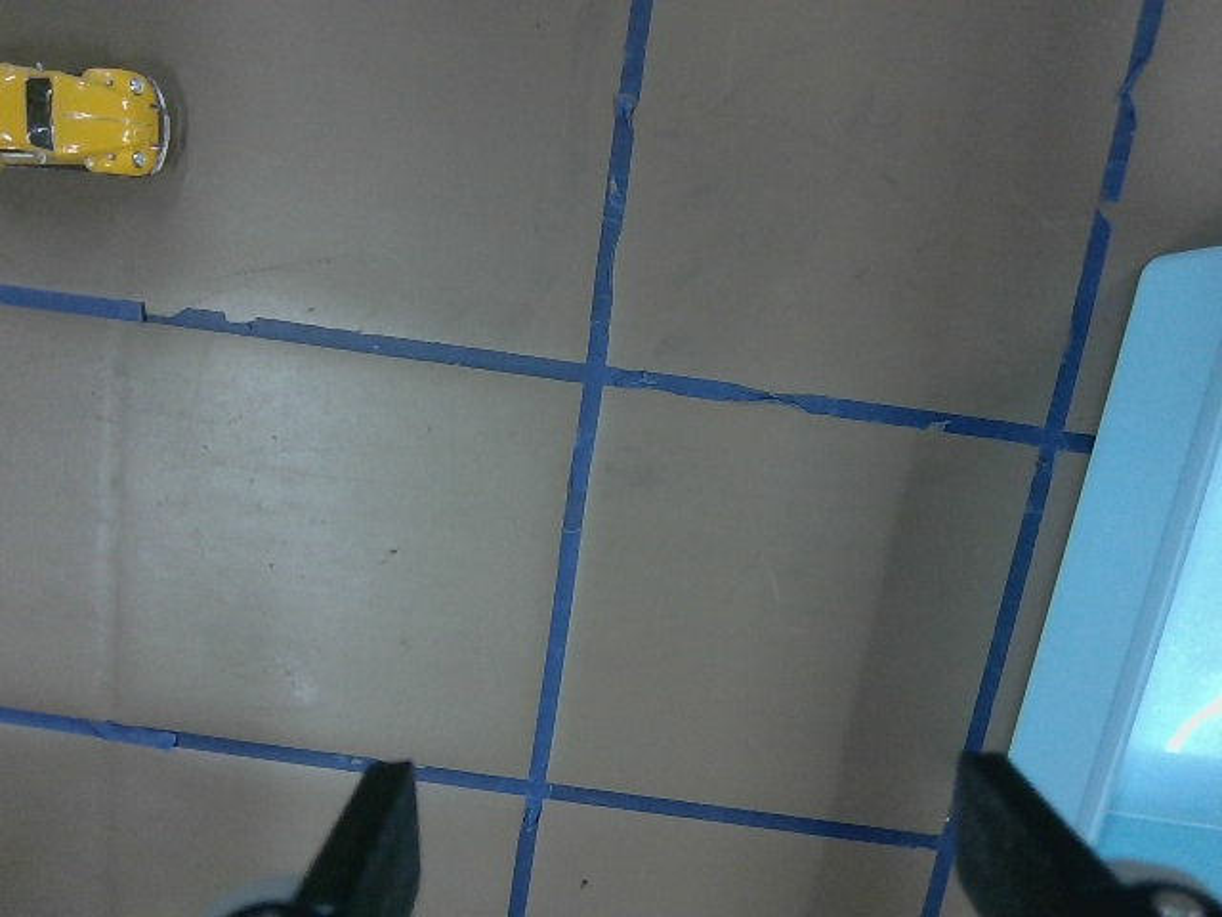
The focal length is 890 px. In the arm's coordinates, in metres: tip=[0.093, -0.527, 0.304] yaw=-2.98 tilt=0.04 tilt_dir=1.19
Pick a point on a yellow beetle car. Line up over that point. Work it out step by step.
Yellow beetle car: pixel (100, 119)
Spot straight below the gripper: (651, 482)
Offset right in the image: about -0.253 m
Offset up in the image: about 0.181 m
Image right, in the arm's axes = (cos(yaw), sin(yaw)) = (cos(-2.98), sin(-2.98)) = (-0.987, -0.161)
Image up, in the arm's axes = (-sin(yaw), cos(yaw)) = (0.161, -0.987)
Move = offset right * image right + offset up * image up = -0.253 * (-0.987, -0.161) + 0.181 * (0.161, -0.987) = (0.279, -0.138) m
New position = tip + move = (0.093, -0.527) + (0.279, -0.138) = (0.372, -0.665) m
Distance to move = sqrt(0.279^2 + (-0.138)^2) = 0.311 m
Lined up before the move (within 0.02 m)? 0.311 >= 0.02, so no
